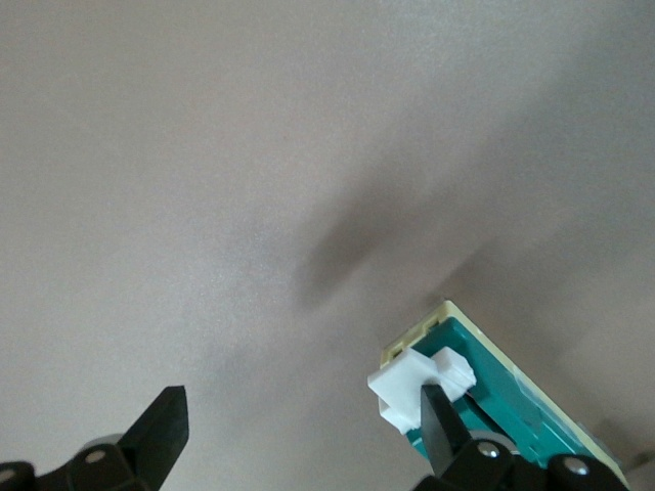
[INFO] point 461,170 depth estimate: 0.17 metres
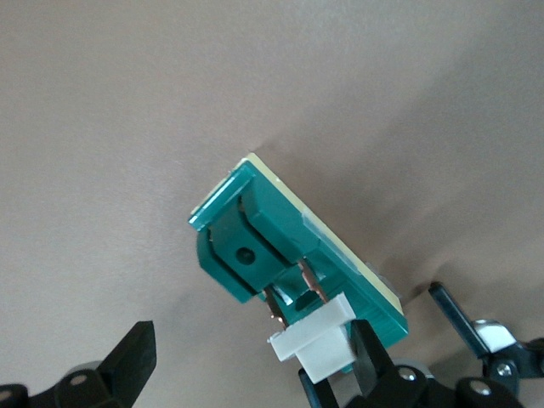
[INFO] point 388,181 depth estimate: 0.17 metres
